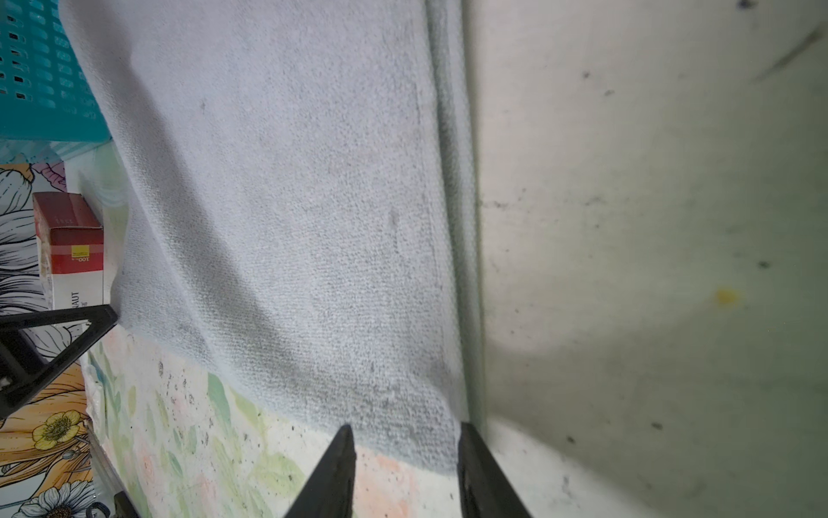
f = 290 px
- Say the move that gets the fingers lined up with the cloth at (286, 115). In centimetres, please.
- 5.1 centimetres left and 8.8 centimetres up should do it.
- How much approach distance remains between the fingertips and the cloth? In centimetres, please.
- Approximately 8.1 centimetres.
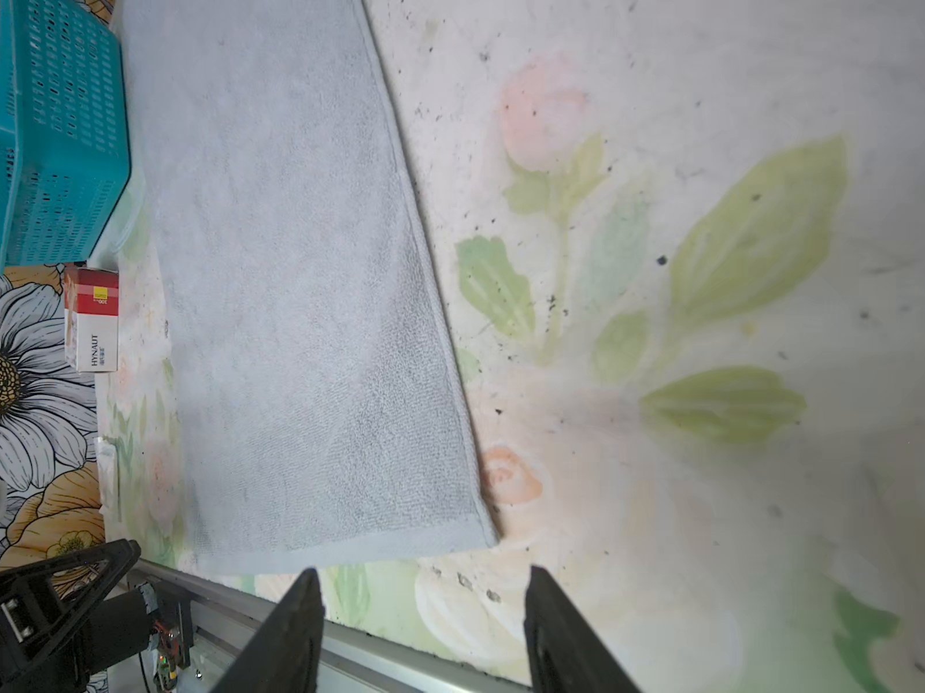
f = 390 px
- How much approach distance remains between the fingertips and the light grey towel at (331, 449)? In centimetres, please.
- Approximately 13.2 centimetres.
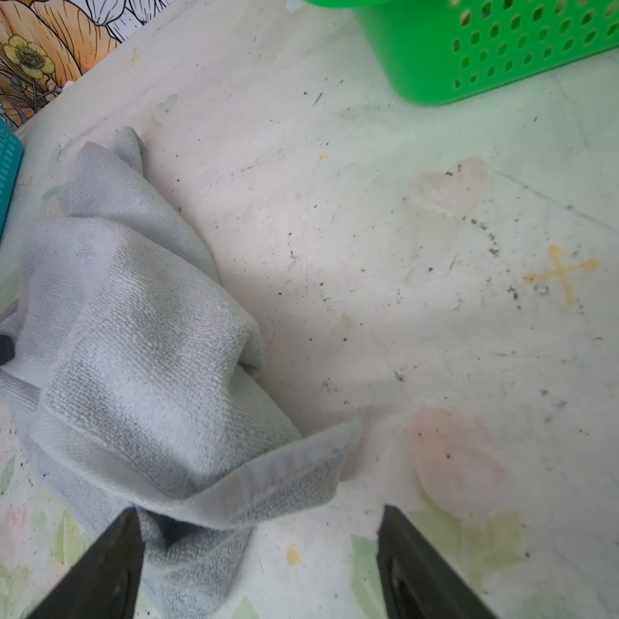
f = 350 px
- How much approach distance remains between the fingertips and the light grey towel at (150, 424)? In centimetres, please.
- Approximately 6.5 centimetres.
